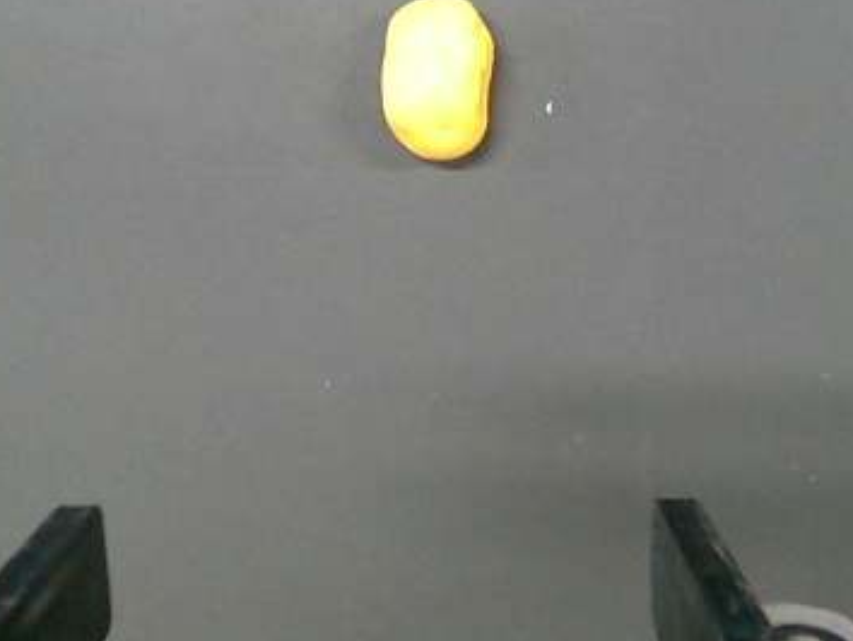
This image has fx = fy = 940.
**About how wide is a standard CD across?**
A standard CD is about 12 centimetres across.

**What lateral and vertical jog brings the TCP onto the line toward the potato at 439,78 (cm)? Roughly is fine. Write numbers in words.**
right one centimetre / up ten centimetres

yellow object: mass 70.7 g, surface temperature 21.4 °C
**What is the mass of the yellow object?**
The yellow object has a mass of 70.7 g.

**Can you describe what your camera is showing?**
A smooth, rounded yellow object lies on a plain grey surface, with two dark gripper fingers at the lower corners and part of a pale round item at the bottom right.

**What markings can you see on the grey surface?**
The grey surface is mostly plain, with a few tiny white specks scattered on it.

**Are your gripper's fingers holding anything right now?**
No, they're empty.

